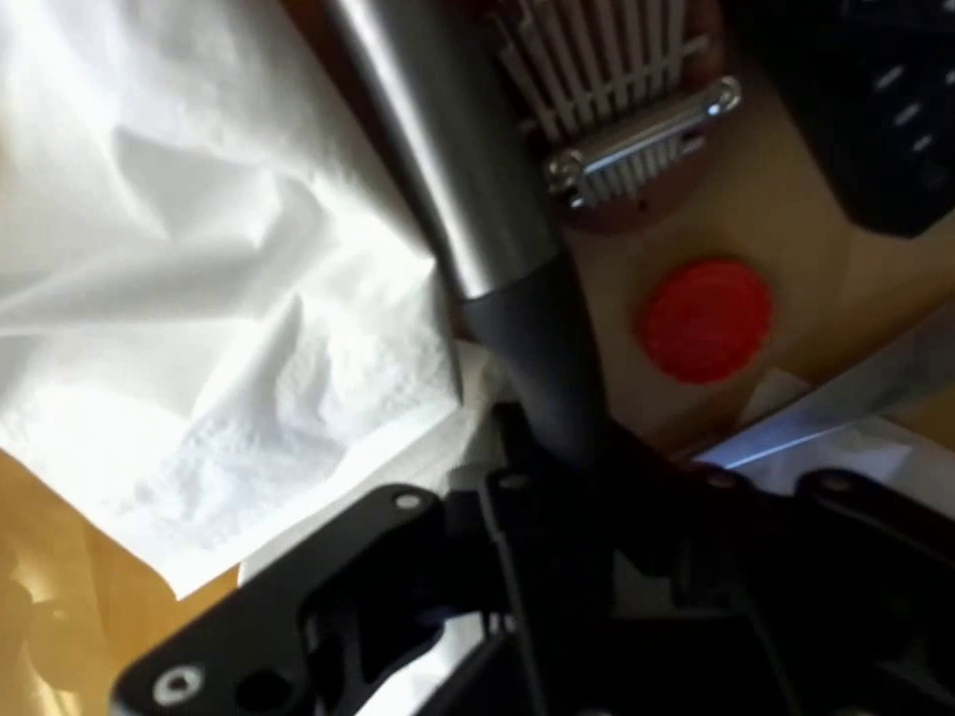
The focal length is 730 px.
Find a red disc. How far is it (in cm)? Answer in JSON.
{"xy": [704, 318], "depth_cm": 17.9}
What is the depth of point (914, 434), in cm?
20.5
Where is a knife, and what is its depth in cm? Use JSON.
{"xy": [877, 378], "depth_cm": 19.2}
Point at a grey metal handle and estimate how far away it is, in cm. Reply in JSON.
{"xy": [450, 149], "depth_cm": 10.9}
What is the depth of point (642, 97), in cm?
14.1
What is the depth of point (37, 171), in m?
0.129
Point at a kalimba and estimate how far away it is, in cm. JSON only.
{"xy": [619, 119], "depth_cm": 14.3}
